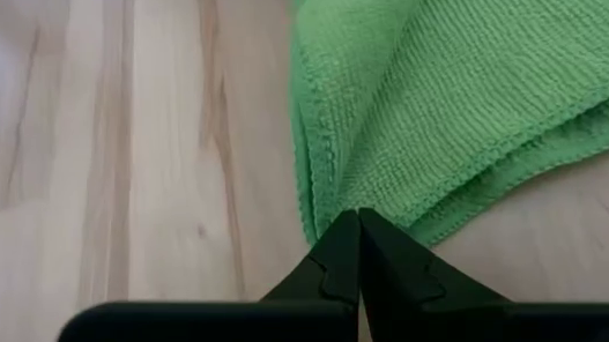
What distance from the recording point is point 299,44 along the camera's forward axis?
115mm

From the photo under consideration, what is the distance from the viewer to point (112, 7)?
0.633 ft

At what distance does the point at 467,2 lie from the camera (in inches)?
4.56

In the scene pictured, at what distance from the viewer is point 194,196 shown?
13.8 centimetres

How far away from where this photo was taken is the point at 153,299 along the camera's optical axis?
13.2cm

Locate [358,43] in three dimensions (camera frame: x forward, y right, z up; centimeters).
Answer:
(11.1, 1.7, 3.9)

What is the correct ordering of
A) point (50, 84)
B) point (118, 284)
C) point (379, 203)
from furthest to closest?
point (50, 84) → point (118, 284) → point (379, 203)

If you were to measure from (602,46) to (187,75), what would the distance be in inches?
5.68

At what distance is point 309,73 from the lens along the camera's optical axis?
110 mm

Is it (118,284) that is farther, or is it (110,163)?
(110,163)

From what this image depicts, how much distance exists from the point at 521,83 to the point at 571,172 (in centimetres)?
2.8

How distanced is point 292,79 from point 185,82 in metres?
0.06

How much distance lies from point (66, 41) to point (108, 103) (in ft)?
0.20

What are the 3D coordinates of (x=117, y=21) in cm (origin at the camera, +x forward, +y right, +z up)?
(18.8, -9.4, 7.5)

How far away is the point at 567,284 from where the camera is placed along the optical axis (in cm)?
8.8

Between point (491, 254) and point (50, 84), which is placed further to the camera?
point (50, 84)

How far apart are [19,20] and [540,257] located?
288 millimetres

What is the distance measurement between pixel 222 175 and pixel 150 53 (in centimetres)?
7.7

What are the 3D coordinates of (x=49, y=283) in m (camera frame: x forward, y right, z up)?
(0.153, -0.101, -0.045)

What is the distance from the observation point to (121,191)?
0.501ft

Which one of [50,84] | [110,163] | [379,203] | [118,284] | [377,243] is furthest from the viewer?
[50,84]

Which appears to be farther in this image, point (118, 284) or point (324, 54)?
point (118, 284)

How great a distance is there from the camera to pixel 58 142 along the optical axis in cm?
17.7
